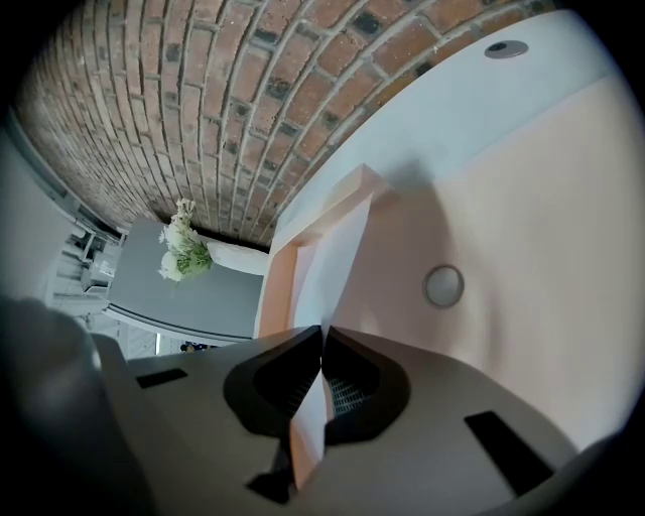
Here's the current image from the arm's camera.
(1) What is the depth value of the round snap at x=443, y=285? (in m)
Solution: Roughly 0.083 m
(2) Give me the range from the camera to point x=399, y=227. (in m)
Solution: Roughly 0.125 m
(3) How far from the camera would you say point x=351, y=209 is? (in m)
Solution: Roughly 0.130 m
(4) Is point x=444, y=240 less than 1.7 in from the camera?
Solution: No
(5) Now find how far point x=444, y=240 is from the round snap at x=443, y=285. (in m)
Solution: Roughly 0.032 m
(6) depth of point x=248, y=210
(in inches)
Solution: Roughly 22.9 in
